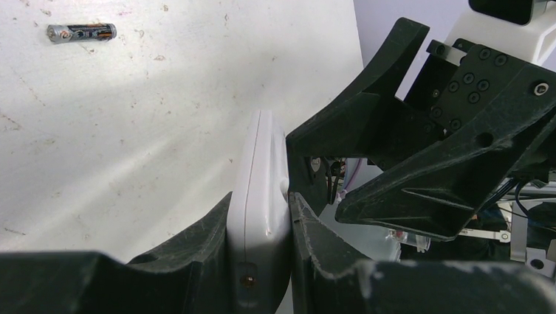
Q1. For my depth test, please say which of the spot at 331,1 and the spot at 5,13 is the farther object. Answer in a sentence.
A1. The spot at 331,1 is farther.

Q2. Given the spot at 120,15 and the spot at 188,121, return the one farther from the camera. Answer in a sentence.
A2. I'd go with the spot at 188,121.

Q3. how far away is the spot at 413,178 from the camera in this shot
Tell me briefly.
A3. 16.3 cm from the camera.

